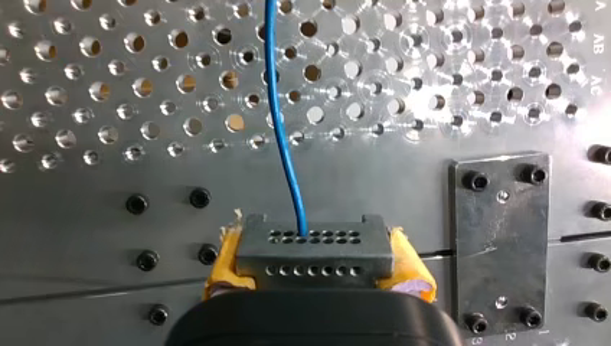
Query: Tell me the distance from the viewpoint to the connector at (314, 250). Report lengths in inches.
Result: I'd estimate 4.4 in.
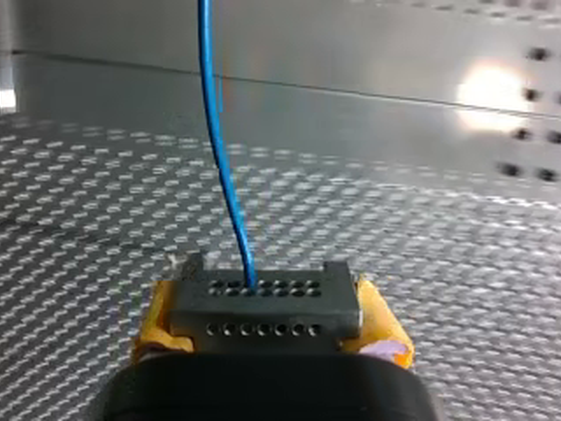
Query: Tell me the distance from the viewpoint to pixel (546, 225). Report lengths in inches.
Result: I'd estimate 18.0 in.
